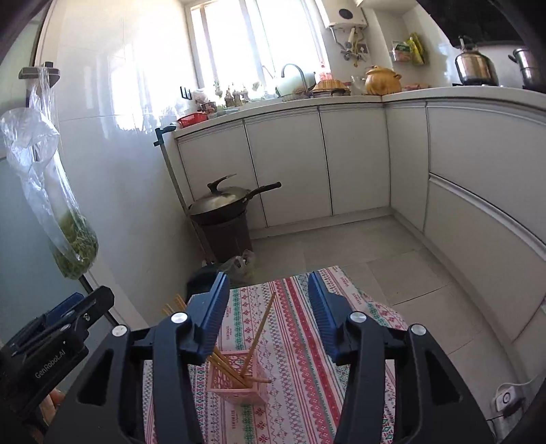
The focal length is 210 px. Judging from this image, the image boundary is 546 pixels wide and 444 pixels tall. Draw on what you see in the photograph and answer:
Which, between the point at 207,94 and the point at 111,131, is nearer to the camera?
the point at 111,131

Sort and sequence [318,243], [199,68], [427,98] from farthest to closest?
[199,68], [318,243], [427,98]

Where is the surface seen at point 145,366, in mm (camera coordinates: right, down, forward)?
(-301, 343, 358)

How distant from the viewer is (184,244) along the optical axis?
102.0cm

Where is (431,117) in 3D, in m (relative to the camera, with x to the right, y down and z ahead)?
(0.661, -0.441, 0.578)

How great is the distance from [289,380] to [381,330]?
1.119 ft

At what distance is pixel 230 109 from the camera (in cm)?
141.1

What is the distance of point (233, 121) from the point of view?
100.2 cm

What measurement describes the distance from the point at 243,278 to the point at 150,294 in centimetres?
41.0

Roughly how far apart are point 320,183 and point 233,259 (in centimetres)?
66.2

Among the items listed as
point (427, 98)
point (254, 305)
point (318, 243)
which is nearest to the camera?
point (254, 305)

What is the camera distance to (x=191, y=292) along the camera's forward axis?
3.086 ft

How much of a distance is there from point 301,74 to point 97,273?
155.8 cm

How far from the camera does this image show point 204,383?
0.324 metres

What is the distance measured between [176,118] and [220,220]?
731mm

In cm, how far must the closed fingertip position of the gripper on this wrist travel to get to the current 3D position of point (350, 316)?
6.0

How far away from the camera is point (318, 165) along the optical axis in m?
1.104

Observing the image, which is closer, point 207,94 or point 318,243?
point 318,243

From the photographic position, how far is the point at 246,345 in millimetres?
398

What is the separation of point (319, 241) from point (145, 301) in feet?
3.084

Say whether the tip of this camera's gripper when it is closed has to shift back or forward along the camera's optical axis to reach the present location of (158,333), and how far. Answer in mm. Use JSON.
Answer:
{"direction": "back", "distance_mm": 60}

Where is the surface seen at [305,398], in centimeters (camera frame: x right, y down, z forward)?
(6.2, 30.1, 27.1)

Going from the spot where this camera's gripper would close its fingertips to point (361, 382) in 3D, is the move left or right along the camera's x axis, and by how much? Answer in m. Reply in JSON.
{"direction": "right", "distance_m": 0.028}

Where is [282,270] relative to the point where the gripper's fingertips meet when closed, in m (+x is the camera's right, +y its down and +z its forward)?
(0.064, 0.187, 0.906)

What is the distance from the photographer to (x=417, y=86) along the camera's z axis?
0.893m

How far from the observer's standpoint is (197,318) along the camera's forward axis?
0.085m

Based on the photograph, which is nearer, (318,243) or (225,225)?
(225,225)
